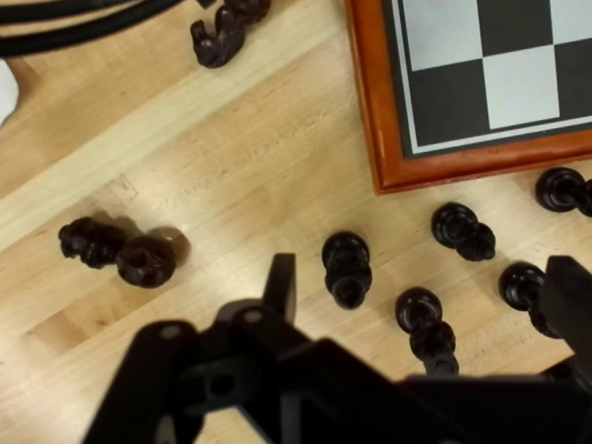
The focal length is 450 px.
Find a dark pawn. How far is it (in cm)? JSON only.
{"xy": [417, 307], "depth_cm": 28.7}
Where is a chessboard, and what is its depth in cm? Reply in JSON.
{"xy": [510, 85], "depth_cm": 25.5}
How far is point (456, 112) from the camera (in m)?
0.258
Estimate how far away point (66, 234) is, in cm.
27.1
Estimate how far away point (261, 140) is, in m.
0.281
